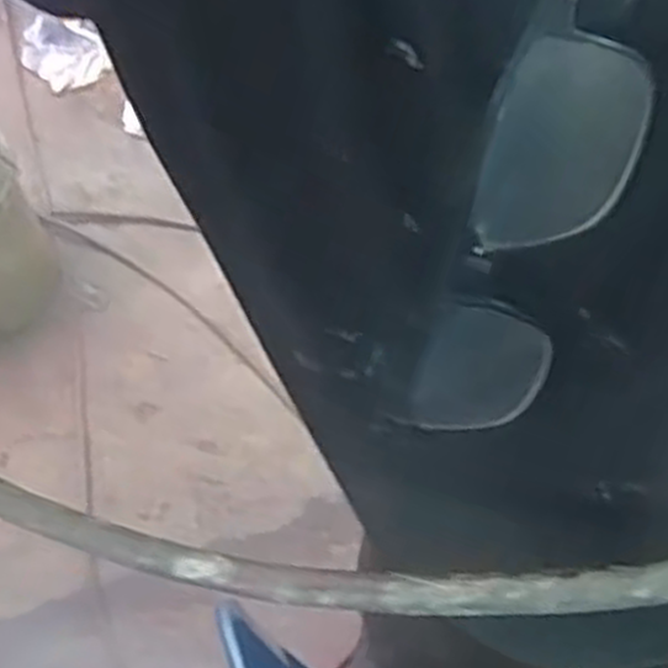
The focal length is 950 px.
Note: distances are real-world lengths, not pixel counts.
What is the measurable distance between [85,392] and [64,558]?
0.32 m

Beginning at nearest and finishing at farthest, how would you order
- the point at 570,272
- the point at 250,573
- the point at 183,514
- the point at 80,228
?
the point at 570,272 → the point at 250,573 → the point at 183,514 → the point at 80,228

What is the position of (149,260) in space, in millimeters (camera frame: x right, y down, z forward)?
(-366, -142, 2005)

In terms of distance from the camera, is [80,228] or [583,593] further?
[80,228]

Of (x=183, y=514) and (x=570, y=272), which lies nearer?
(x=570, y=272)

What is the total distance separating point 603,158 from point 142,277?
1787 mm

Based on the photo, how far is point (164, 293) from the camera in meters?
1.95

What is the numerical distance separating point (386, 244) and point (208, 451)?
1.51m

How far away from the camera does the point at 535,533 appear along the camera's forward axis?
34.0 cm

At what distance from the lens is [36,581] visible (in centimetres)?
157.7

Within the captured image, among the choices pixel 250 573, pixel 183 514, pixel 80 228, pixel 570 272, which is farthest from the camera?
pixel 80 228

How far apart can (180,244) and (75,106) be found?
0.37 m

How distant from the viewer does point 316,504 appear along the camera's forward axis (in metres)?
1.76

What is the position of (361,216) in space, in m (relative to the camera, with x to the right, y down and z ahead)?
(0.009, -0.035, 0.297)

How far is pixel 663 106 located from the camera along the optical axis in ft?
0.70

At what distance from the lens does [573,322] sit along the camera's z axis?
26.2cm

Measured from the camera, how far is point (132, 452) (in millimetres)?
1733

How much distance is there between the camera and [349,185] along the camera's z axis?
292 millimetres

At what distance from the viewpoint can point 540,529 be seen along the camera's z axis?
0.34 m

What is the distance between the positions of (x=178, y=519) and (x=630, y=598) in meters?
1.48

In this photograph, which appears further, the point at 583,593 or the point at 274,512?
the point at 274,512

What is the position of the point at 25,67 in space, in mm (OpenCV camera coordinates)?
(-674, -581, 2276)

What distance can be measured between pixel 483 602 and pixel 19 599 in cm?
142.0
